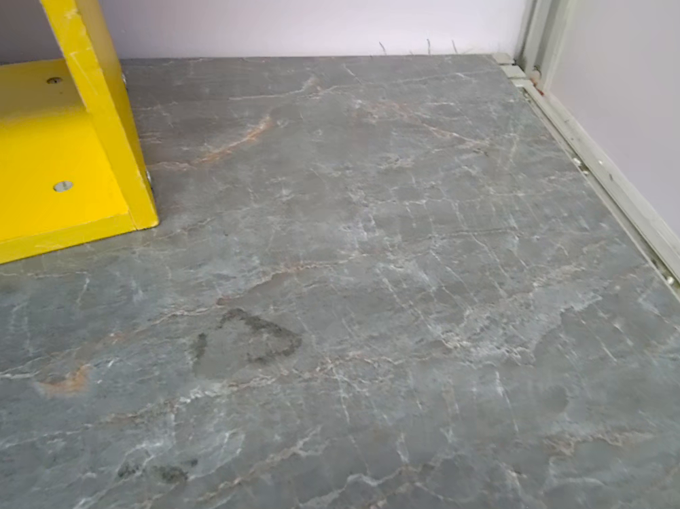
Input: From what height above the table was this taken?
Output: The camera is at 18.2 cm.
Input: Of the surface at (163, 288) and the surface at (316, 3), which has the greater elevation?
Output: The surface at (316, 3) is higher.
